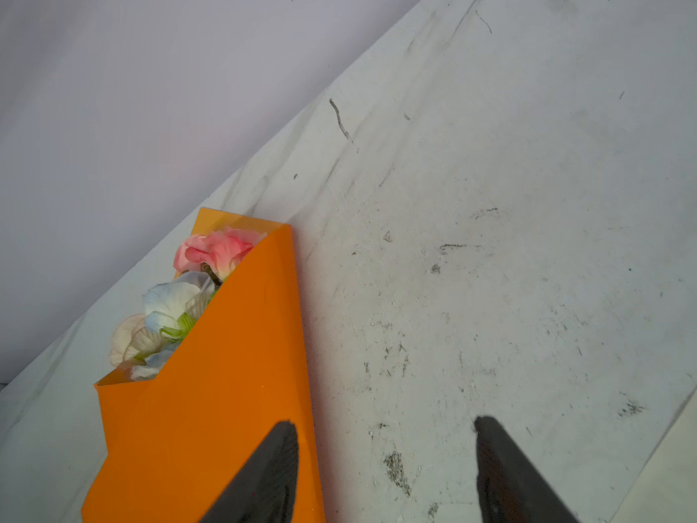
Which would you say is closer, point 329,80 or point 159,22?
point 159,22

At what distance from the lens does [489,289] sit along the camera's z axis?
0.237 meters

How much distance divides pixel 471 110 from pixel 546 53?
0.236ft

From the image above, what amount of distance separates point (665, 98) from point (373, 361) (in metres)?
0.276

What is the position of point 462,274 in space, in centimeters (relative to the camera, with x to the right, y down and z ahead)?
(9.0, 0.9, 25.1)

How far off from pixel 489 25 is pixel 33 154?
19.93 inches

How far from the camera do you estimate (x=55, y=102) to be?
36.8 centimetres

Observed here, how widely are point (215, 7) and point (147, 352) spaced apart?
13.60 inches

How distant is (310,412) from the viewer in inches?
10.27

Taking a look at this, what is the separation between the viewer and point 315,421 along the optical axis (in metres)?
0.293

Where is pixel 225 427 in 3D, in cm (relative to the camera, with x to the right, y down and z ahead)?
(-9.6, 12.2, 28.1)

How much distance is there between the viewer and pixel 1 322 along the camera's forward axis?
1.960 ft

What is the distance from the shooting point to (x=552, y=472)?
19.0 cm

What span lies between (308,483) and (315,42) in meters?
0.409

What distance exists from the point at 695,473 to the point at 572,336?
7.9 cm

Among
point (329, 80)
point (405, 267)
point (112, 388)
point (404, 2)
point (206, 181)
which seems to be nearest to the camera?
point (405, 267)

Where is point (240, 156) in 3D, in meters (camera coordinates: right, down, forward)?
(-0.148, -0.138, 0.476)

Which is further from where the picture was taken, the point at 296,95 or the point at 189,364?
the point at 296,95

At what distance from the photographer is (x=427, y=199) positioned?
0.940 ft

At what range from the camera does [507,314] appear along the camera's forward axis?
0.226 meters

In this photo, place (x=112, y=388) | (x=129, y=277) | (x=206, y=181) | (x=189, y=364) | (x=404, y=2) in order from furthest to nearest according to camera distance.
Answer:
(x=129, y=277) → (x=206, y=181) → (x=404, y=2) → (x=112, y=388) → (x=189, y=364)

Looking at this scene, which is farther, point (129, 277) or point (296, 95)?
point (129, 277)

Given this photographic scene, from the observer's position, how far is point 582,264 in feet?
0.678
